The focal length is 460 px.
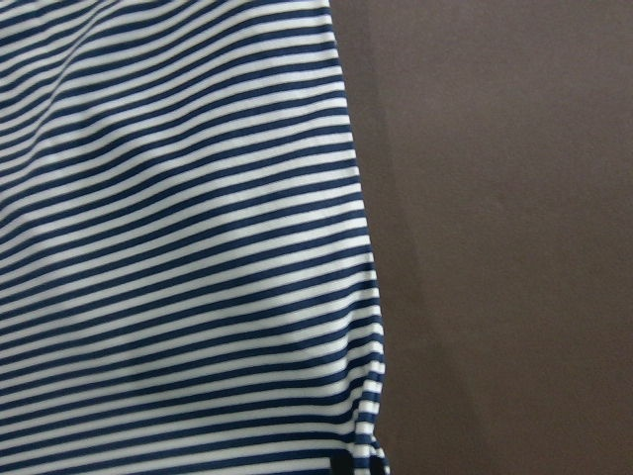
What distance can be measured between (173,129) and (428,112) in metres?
0.10

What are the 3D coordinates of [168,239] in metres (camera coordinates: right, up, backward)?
(-0.058, -0.002, -0.177)

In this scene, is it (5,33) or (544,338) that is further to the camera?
(5,33)

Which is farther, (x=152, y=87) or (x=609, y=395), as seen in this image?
(x=152, y=87)

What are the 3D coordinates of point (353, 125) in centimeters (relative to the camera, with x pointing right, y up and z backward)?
(1.4, 4.2, -17.3)

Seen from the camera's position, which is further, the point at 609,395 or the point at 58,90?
the point at 58,90

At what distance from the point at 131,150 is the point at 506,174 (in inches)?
5.63

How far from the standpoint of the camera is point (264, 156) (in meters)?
0.17

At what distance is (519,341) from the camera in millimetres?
161

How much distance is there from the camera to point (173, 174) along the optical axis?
0.18 metres

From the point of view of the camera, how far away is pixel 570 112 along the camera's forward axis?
0.16 meters

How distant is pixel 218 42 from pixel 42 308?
128 millimetres

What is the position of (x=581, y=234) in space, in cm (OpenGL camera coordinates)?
(9.1, 0.1, -15.8)

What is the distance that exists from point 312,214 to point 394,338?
0.180 ft

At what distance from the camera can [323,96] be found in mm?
169

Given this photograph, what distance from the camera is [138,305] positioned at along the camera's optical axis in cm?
17.8

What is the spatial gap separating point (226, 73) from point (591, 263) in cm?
14.8

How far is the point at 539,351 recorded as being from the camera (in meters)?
0.16

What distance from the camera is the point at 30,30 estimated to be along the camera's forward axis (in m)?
0.20

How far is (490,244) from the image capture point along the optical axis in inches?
6.44
